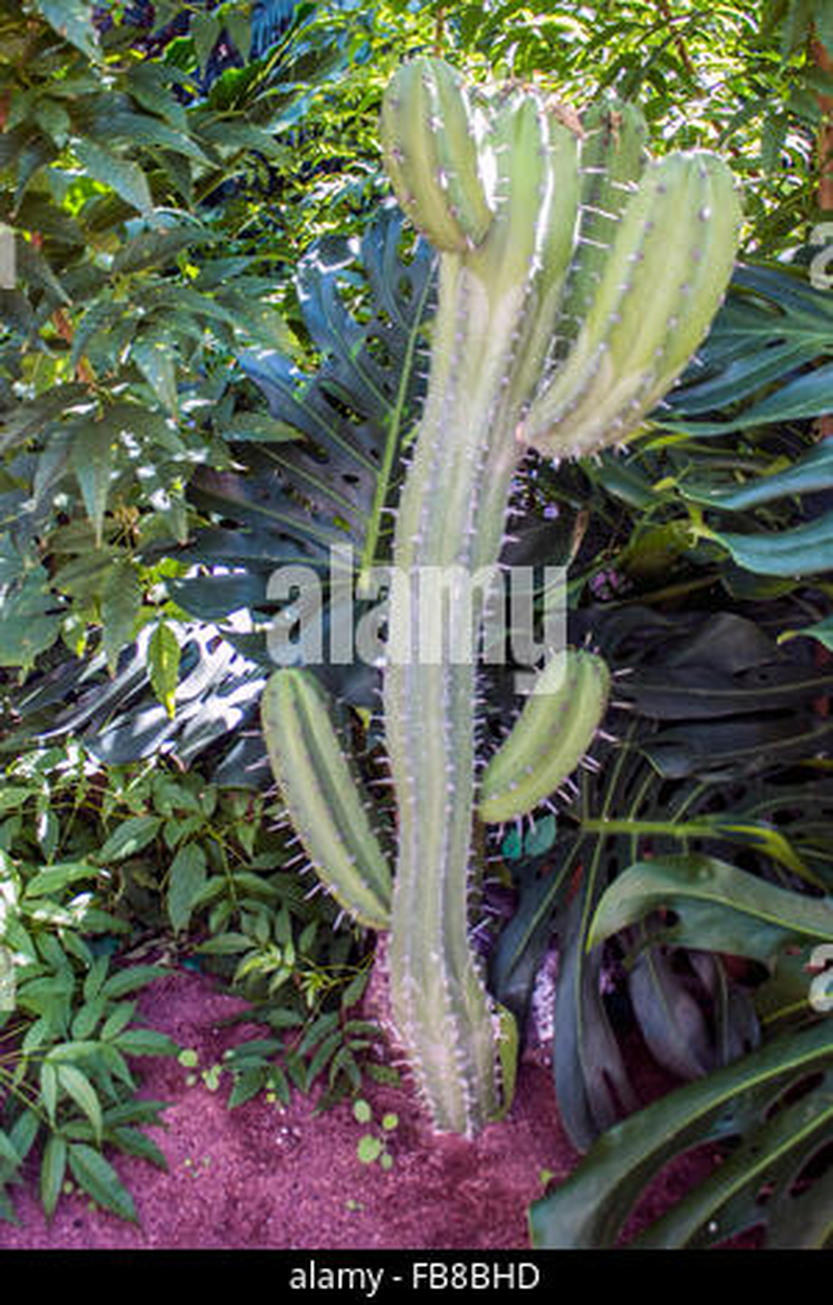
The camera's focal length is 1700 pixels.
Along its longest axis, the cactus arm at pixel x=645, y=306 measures 0.4 m.
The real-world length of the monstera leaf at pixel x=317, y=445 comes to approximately 0.8 m.
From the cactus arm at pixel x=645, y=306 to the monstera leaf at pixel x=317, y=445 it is 1.0 m.
